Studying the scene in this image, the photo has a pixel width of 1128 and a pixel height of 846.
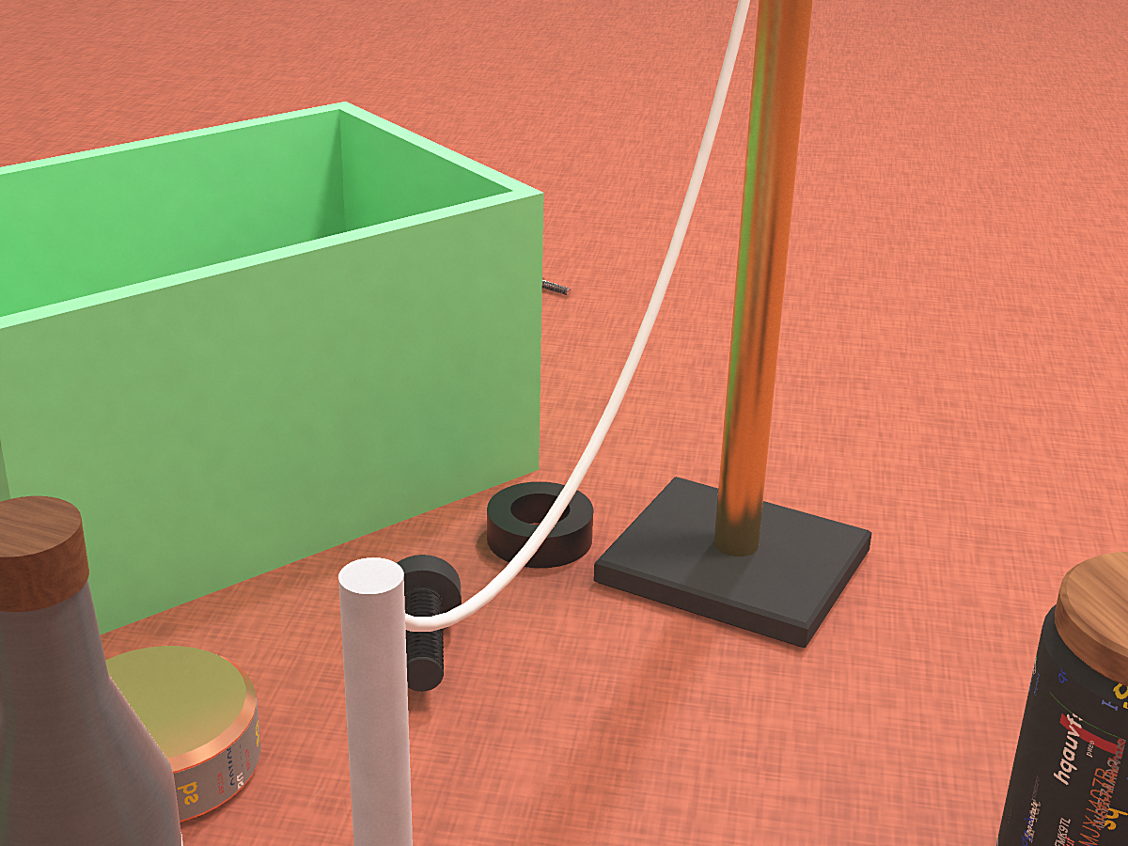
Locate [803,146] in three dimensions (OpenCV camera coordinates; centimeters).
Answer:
(22.4, -25.9, 143.1)

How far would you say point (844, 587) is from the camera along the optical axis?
2.582 ft

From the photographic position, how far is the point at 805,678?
72.4 centimetres

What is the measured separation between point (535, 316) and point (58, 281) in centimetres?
27.0

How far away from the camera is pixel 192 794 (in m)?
0.622

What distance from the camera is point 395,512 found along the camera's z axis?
83.3cm

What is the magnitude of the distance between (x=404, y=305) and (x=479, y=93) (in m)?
0.825

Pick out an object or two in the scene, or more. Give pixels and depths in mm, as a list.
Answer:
- bolt [556, 288]: 1111 mm

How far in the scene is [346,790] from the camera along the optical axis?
0.650 meters

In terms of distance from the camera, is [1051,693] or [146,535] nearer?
[1051,693]

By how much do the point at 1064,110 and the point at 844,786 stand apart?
1.084m

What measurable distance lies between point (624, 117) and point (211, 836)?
101.3cm

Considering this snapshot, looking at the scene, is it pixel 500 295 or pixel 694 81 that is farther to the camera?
pixel 694 81

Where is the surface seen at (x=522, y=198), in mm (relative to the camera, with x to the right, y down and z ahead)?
(-22, -118, 802)

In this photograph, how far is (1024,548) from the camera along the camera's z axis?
0.829 metres

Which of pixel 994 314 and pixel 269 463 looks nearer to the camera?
pixel 269 463

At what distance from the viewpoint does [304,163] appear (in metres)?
0.932

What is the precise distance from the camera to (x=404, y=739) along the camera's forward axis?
0.486 m
